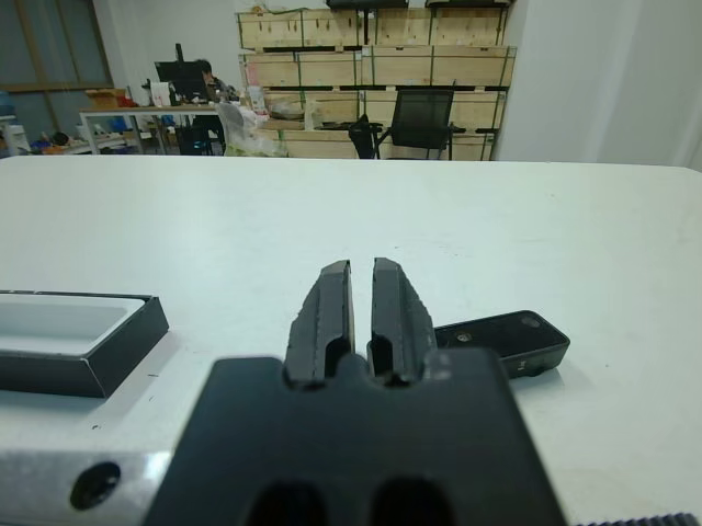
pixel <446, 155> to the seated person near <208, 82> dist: 2.41 metres.
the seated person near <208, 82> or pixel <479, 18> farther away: The seated person near <208, 82>.
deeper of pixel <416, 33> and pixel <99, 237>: Pixel <416, 33>.
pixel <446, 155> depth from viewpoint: 2.54 metres.
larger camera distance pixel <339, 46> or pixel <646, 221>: Pixel <339, 46>.
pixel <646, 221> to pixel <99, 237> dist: 0.52 metres.
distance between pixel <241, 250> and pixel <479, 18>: 3.16 metres.
